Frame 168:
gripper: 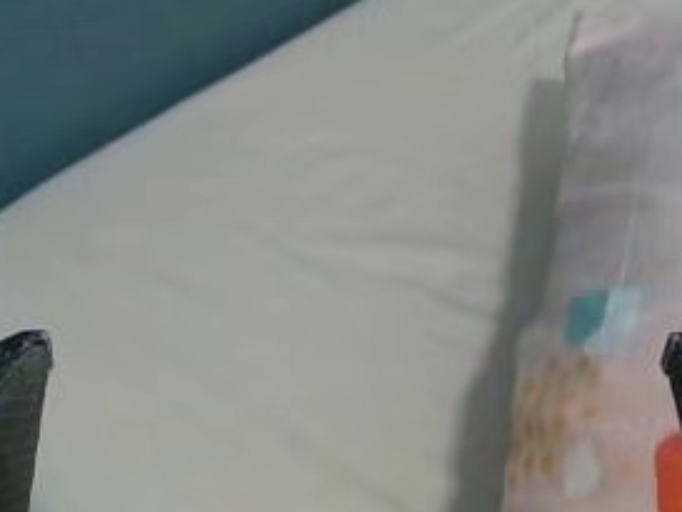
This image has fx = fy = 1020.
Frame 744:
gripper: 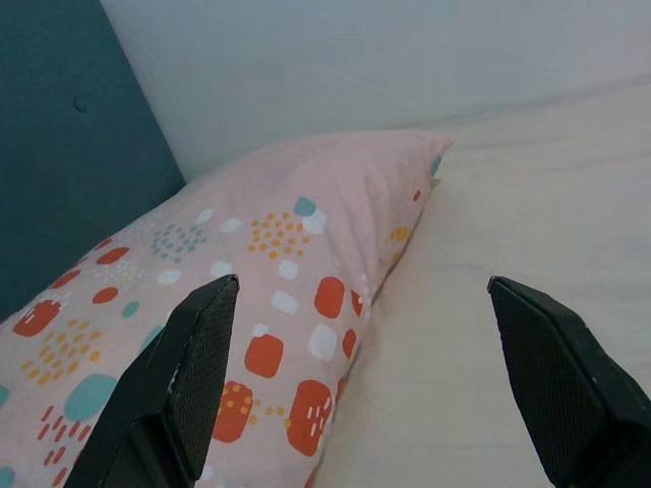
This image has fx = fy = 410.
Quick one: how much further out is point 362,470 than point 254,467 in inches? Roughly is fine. In this image, point 362,470 is behind point 254,467 by roughly 3 in.
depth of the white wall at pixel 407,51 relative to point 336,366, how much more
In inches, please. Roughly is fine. The difference in camera distance, the white wall at pixel 407,51 minus point 336,366, is 21 in.
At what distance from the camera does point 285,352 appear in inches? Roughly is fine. From the viewpoint of this photo, point 285,352 is 12 in away.
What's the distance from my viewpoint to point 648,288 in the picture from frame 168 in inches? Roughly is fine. In camera coordinates, point 648,288 in the picture from frame 168 has a depth of 15 in.
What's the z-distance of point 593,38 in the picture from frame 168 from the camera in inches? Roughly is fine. Looking through the camera, point 593,38 in the picture from frame 168 is about 23 in away.
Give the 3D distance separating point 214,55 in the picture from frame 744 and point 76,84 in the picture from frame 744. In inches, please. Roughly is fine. The straight-line distance between point 214,55 in the picture from frame 744 and point 76,84 in the picture from frame 744 is 11 in.
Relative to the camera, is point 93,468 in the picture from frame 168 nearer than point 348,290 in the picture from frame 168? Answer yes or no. yes
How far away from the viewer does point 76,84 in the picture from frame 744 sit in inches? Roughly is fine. Point 76,84 in the picture from frame 744 has a depth from the camera of 30 in.
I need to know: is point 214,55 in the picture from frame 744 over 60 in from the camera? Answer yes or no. no
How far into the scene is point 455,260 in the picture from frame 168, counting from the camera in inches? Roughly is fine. The camera depth at point 455,260 in the picture from frame 168 is 23 in.
